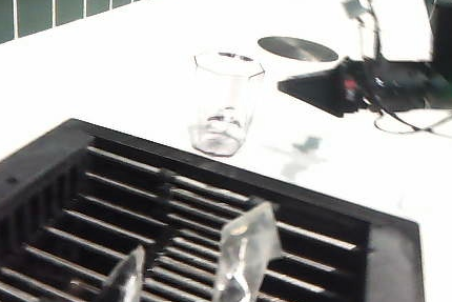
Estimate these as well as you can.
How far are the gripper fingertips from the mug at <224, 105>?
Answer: about 42.2 cm
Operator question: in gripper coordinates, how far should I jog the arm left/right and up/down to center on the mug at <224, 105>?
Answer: 0.8 cm right / 18.6 cm down
